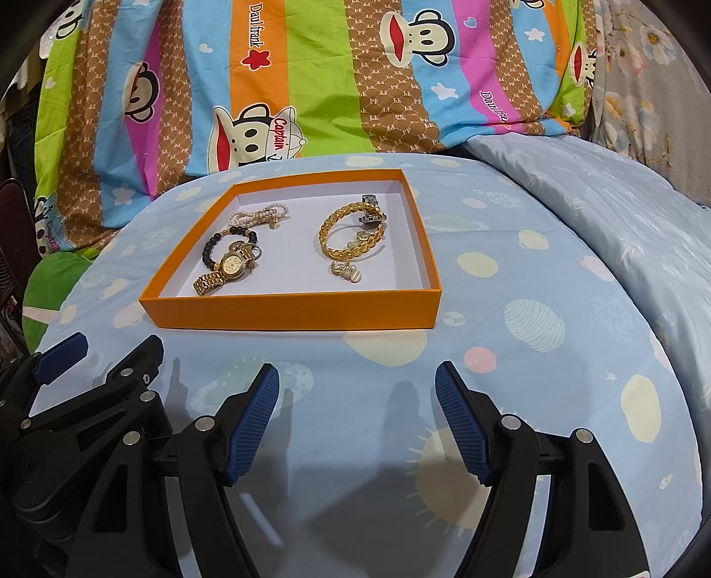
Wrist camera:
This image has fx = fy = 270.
1. I want to know how far point x=382, y=288 is from the camera. Use millimeters.
Somewhere near 196 mm.
2. Depth-wise, point x=524, y=403 or point x=248, y=316: which comes first?
It's point x=524, y=403.
3. In this picture, how far from the camera is point x=560, y=290, in millimeters?
That's 183 mm.
4. How far off is point x=397, y=134 from whoever took this picture, in millimeters?
Maybe 480 mm.
5. Quick check: how far is point x=537, y=319 from point x=560, y=290, in millimeters?
Just about 50 mm.
6. Estimate depth: point x=431, y=472. Use millimeters.
I'd estimate 106 mm.
7. Point x=537, y=319 closer than 400 mm to the lens? Yes or no?
yes
